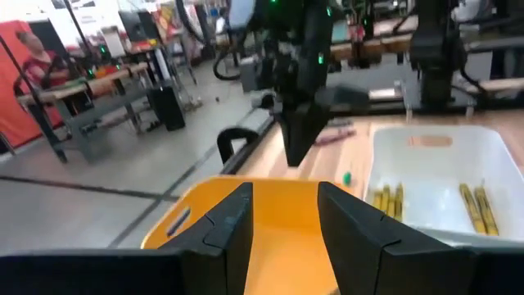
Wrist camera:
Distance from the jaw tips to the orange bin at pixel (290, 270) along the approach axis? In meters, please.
0.136 meters
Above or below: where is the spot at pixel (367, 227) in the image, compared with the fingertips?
Below
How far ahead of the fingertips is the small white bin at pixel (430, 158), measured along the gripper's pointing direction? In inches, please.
9.6 inches
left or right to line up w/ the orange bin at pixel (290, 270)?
Right
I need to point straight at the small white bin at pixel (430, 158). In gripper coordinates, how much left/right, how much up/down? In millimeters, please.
Right: 221 millimeters / down: 81 millimeters
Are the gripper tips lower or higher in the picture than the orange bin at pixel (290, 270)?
Higher
